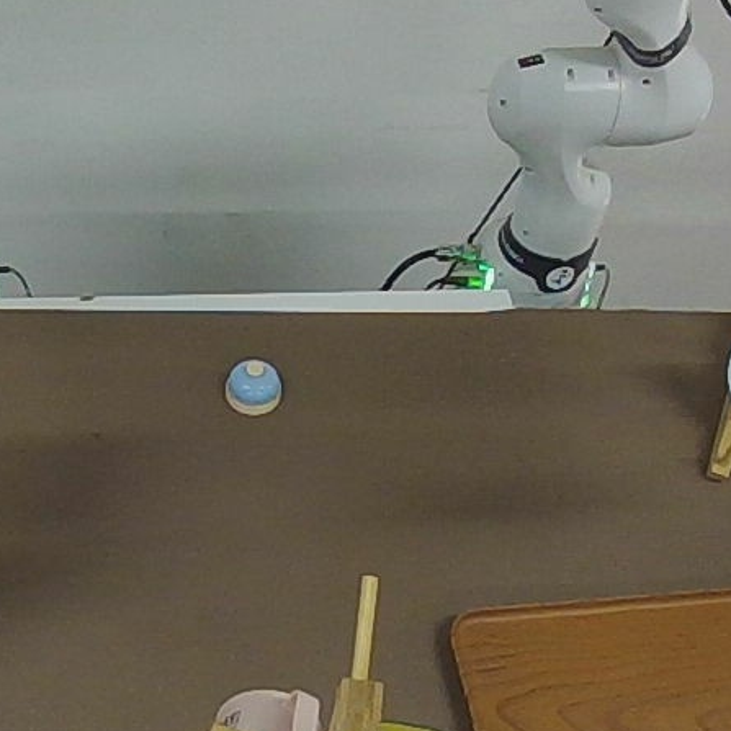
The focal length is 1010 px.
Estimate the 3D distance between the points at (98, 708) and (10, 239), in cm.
124.4
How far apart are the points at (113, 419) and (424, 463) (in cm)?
35.2
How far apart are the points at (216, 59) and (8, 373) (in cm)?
76.5
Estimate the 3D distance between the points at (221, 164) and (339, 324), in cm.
70.2
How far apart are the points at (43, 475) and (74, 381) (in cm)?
13.7
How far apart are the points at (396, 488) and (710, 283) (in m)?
1.345
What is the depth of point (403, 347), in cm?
121.7
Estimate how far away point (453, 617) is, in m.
0.990
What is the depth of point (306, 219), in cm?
191.5
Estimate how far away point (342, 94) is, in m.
1.695
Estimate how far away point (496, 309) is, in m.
1.250
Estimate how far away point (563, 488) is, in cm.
109.3
